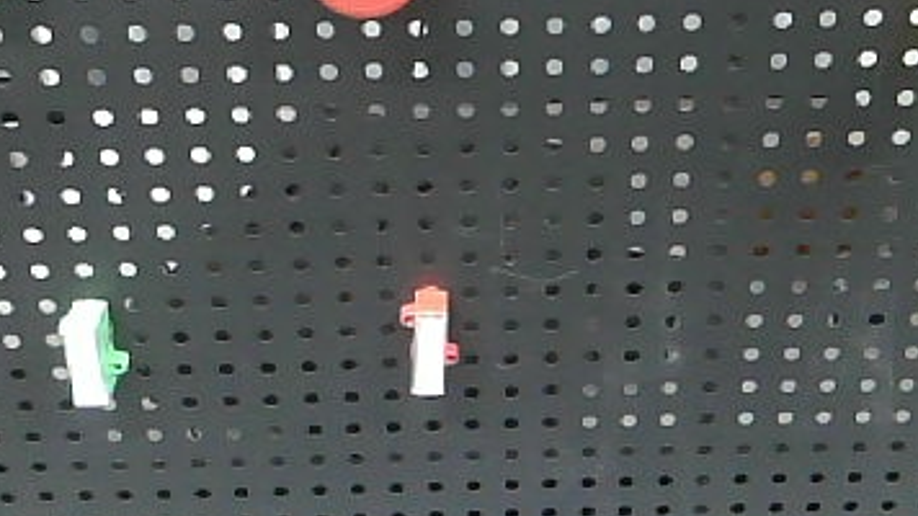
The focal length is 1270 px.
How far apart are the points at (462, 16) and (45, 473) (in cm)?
26.3
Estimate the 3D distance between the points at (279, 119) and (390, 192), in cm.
4.8
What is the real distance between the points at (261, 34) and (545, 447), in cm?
20.8
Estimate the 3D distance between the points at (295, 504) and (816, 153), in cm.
25.7
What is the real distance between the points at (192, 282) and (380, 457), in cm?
10.9
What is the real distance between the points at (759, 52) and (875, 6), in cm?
4.2
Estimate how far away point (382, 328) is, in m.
0.487
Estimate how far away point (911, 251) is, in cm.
48.2
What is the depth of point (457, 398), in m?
0.505
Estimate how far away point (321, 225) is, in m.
0.467
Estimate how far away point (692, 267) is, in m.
0.483
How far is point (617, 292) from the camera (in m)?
0.486
